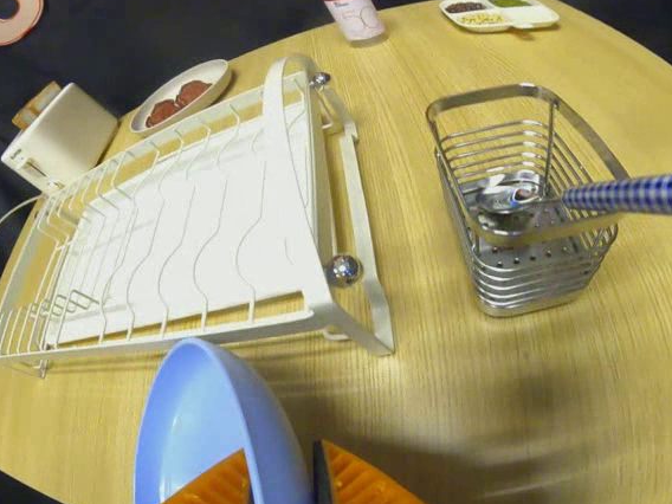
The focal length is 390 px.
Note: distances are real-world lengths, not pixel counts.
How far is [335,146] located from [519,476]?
1.086 feet

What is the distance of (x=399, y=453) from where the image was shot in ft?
0.620

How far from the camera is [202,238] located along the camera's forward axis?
0.345m

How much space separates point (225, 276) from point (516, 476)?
0.268 metres

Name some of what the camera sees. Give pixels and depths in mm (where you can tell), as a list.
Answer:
- divided tray (499, 12)
- square steel basket (525, 204)
- wood-grain table (525, 394): 184 mm
- white wire rack (182, 227)
- metal spoon (586, 198)

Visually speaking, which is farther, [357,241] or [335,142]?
[335,142]

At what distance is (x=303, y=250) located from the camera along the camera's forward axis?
0.452ft

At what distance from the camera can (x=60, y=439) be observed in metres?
0.274

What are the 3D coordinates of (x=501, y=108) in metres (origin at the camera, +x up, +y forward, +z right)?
(0.153, 0.312, 0.154)

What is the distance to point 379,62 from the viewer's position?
41.8 centimetres

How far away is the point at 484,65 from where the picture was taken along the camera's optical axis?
35.1 cm

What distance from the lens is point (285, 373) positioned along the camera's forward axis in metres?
0.244

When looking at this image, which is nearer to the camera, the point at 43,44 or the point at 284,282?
the point at 284,282

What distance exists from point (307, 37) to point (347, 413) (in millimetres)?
609

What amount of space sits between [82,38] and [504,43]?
76.1cm

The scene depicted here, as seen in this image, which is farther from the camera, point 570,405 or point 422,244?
point 422,244

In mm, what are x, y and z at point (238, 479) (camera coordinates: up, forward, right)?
(-83, 100, -29)

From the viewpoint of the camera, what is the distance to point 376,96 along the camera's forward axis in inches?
15.07
